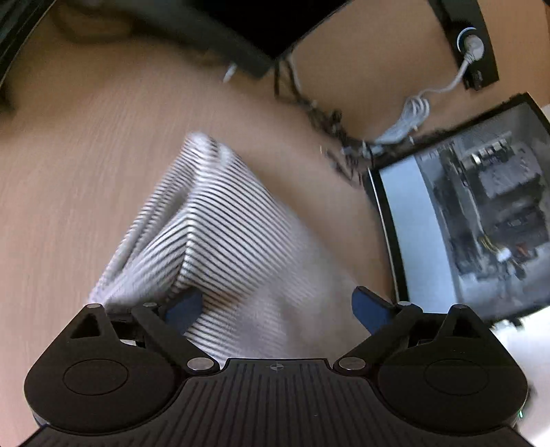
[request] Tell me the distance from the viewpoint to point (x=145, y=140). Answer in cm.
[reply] 21.9 cm.
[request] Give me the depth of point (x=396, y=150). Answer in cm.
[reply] 47.5 cm.
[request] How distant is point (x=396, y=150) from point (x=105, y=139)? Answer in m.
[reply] 0.500 m.
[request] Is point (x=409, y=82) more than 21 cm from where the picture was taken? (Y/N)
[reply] Y.
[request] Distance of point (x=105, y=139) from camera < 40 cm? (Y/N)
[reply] Y.
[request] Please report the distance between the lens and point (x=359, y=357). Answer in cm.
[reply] 6.3 cm.
